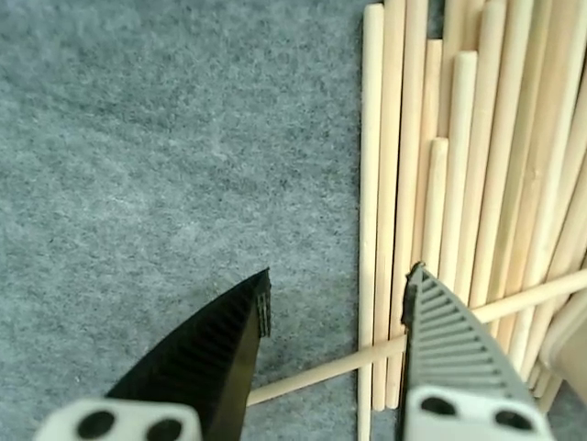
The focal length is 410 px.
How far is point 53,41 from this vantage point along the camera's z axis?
11.8cm

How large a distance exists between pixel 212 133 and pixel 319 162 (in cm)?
3.5

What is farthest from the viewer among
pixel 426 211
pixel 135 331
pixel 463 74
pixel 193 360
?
pixel 135 331

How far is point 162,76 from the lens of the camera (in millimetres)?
122

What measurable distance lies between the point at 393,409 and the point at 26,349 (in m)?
0.159

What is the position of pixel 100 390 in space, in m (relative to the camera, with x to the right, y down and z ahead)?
(-0.085, 0.075, 0.184)

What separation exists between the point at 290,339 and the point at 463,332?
0.086 m

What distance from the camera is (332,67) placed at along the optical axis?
4.72 inches

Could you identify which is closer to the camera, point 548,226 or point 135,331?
point 548,226

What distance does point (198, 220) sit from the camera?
14.4 cm

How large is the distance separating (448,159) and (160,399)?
0.099 meters

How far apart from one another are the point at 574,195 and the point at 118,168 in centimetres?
14.7

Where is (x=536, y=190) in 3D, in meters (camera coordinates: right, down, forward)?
(0.075, -0.009, 0.128)

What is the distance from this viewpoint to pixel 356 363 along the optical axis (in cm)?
16.5

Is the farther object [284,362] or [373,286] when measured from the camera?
[284,362]

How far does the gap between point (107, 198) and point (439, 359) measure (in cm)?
11.4

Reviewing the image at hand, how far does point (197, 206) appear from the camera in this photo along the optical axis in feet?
0.464

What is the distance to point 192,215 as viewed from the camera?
5.64 inches

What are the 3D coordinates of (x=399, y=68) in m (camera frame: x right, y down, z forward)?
(0.030, -0.042, 0.116)

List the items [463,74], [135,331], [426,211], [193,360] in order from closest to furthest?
[193,360], [463,74], [426,211], [135,331]

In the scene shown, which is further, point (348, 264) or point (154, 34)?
point (348, 264)

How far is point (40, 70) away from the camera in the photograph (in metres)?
0.122

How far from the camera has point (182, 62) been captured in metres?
0.120
